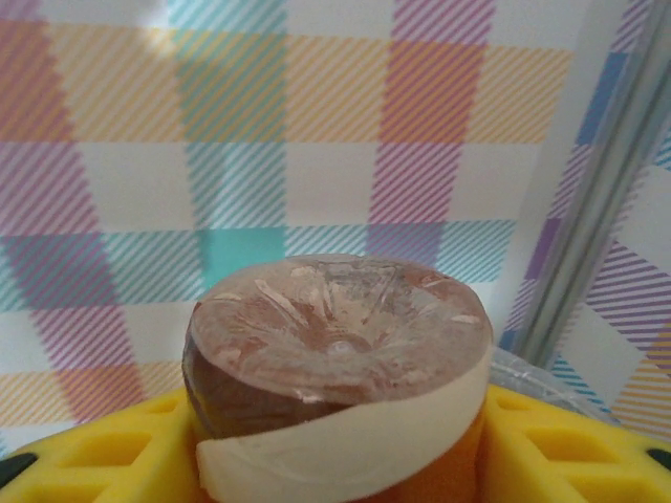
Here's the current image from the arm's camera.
The depth of pixel x=648, y=379 is 42.2 cm.
The depth of pixel x=327, y=238 is 43.6 cm.
The depth of pixel x=85, y=374 is 47.5 cm.
The depth of pixel x=130, y=171 is 36.2 cm.
The depth of pixel x=151, y=96 is 33.3 cm.
The depth of pixel x=250, y=140 is 36.7 cm.
The segment joining pixel x=85, y=374 and pixel x=250, y=140 has a length of 34.0 cm.
